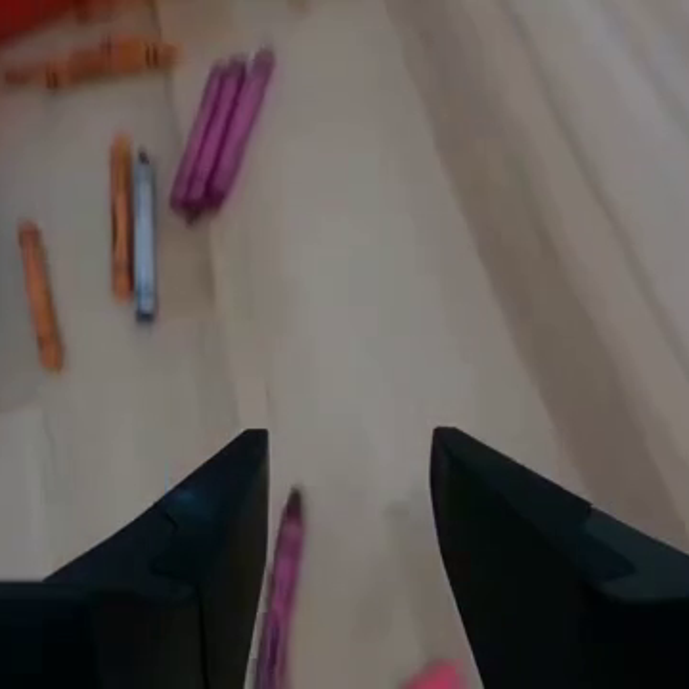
Measured from the camera, the magenta crayon at (255, 87) is 299 mm away.
With respect to the gripper tips, the lateral displacement of the magenta crayon at (255, 87) is 29 mm left.
